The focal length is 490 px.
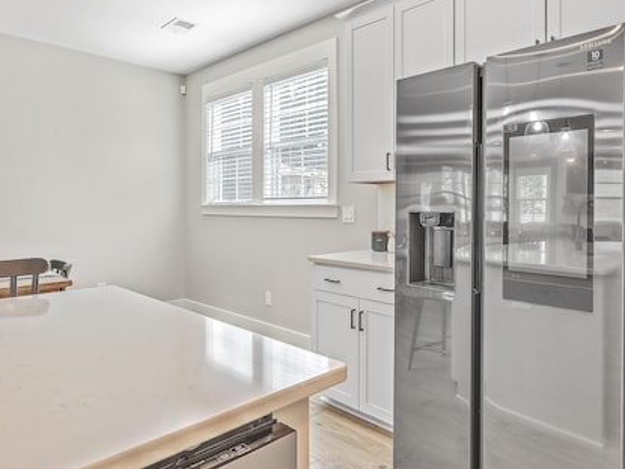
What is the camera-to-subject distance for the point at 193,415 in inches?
30.3

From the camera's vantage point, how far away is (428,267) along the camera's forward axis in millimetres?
2206

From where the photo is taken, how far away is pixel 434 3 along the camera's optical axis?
2.51 metres

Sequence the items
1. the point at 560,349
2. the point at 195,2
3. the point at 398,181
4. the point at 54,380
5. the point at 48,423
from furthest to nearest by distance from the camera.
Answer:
1. the point at 195,2
2. the point at 398,181
3. the point at 560,349
4. the point at 54,380
5. the point at 48,423

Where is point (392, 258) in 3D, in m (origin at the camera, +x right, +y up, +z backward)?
(0.48, -0.14, -2.85)

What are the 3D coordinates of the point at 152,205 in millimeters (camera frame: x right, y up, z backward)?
(-1646, 316, -5411)

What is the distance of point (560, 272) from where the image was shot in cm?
160

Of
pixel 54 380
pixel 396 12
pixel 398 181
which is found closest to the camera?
pixel 54 380

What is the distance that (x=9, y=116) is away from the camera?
4502 mm

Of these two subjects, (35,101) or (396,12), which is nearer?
(396,12)

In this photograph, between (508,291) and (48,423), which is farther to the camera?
(508,291)

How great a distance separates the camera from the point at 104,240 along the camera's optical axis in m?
5.09

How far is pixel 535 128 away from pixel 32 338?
1.62 meters

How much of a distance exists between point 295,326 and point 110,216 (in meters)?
2.27

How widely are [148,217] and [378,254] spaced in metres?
3.11

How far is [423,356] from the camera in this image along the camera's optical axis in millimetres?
2115

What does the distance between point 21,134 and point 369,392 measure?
150 inches

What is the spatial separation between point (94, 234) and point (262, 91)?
2.14m

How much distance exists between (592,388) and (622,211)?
0.60 meters

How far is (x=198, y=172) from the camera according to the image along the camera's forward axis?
18.0 ft

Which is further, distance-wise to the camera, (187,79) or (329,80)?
(187,79)

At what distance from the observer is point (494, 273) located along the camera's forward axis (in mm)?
1809

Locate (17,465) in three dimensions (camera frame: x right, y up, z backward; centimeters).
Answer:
(-35, -28, -66)
